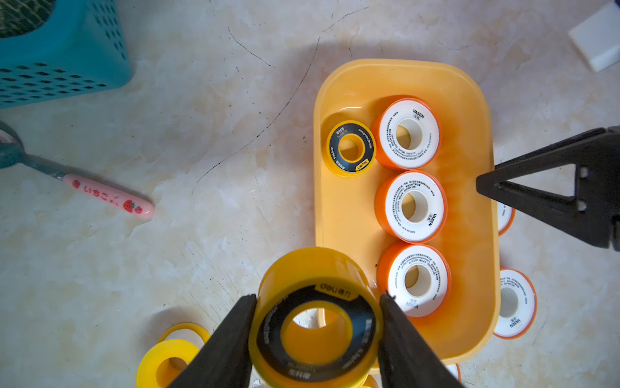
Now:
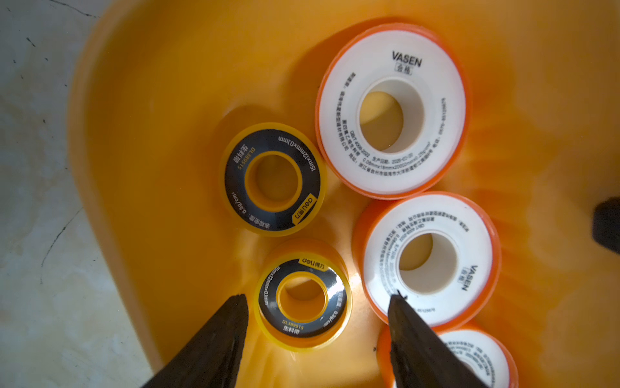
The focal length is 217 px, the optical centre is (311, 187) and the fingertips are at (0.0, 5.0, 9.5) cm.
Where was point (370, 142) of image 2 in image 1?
[398, 142]
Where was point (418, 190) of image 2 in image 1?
[415, 168]
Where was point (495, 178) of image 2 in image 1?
[446, 175]
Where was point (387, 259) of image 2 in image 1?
[396, 198]
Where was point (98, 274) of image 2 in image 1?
[229, 195]
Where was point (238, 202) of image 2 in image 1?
[333, 153]
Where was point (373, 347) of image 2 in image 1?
[376, 263]
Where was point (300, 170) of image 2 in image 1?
[364, 146]
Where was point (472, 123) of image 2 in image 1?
[440, 149]
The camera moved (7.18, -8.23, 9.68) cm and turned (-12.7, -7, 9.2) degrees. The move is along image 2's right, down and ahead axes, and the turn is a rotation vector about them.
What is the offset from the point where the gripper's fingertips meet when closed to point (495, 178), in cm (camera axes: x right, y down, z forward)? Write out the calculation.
Same point in image 1: (446, 175)
Lens distortion: small
With the camera's turn undone = (446, 175) rotated by (12.7, 7, -9.2) degrees = (486, 94)
Parallax in y = 94 - 178 = -84 px
Pixels from centre = 94 - 187 = -93 px
Depth = (focal length · move down - pixels from centre · move ahead) / parallax = (217 · (-8.23) - (-93) · 9.68) / (-84) = (-1785.91 - (-900.24)) / (-84) = -885.67 / (-84) = 10.5 cm
Right of the camera = (x - centre x) · depth / focal length = (495 - 311) · 10.5 / 217 = 8.9 cm
Down from the camera = (y - centre y) · depth / focal length = (178 - 187) · 10.5 / 217 = -0.4 cm
From the fingertips = (right, down, depth) - fingertips = (8.9, -0.4, 10.5) - (0.0, 5.0, 9.5) = (8.9, -5.4, 1.0) cm
Between the fingers? no
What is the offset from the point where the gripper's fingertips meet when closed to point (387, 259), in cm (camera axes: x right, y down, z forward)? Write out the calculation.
Same point in image 1: (396, 198)
Lens distortion: small
With the camera's turn undone = (396, 198) rotated by (12.7, 7, -9.2) degrees = (427, 132)
Parallax in y = 132 - 259 = -127 px
Pixels from centre = 132 - 187 = -55 px
Depth = (focal length · move down - pixels from centre · move ahead) / parallax = (217 · (-8.23) - (-55) · 9.68) / (-127) = (-1785.91 - (-532.4)) / (-127) = -1253.51 / (-127) = 9.9 cm
Right of the camera ≈ 3.4 cm
Down from the camera ≈ 3.1 cm
From the fingertips = (right, down, depth) - fingertips = (3.4, 3.1, 9.9) - (0.0, 5.0, 9.5) = (3.4, -1.9, 0.4) cm
Between the fingers? maybe
